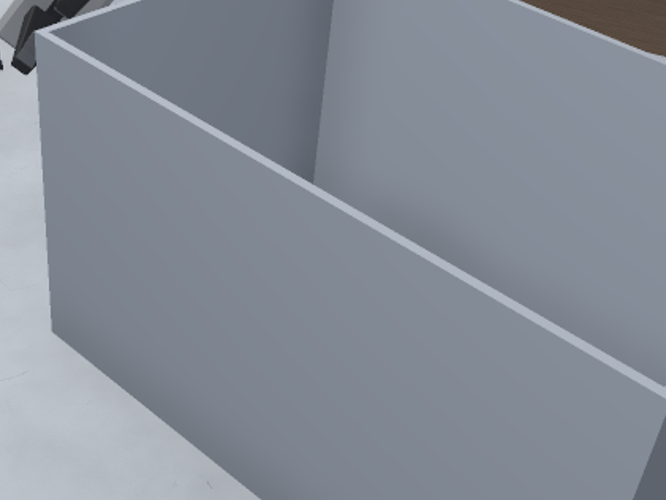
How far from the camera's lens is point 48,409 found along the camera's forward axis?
1.751 feet

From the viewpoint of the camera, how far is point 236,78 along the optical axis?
59.0cm

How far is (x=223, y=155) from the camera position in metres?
0.423

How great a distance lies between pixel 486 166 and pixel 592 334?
103mm

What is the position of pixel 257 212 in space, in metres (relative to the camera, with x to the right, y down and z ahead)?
(-0.029, -0.014, 0.424)

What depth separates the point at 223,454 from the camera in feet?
1.674

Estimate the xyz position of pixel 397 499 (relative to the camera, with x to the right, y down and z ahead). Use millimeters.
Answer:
(25, 95, 436)

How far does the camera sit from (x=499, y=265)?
0.621 metres

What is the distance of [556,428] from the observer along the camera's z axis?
366 millimetres

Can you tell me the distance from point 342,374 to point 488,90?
0.211m

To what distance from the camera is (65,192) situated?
512 millimetres

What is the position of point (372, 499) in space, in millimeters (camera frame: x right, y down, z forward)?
(15, 98, 447)

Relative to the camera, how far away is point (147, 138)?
1.482 ft

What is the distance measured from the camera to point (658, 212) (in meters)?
0.541
